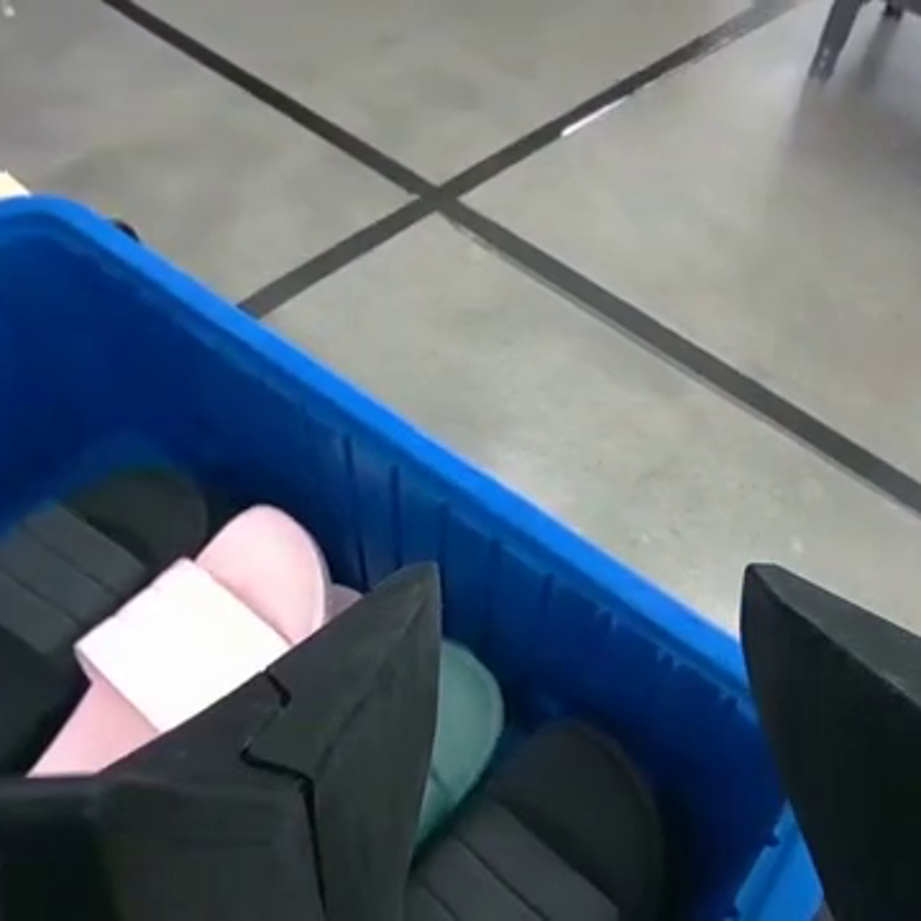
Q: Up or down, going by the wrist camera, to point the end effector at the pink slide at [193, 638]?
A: Down.
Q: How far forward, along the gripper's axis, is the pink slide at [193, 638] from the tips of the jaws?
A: 27.1cm.
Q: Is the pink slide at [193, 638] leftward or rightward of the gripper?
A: Left.
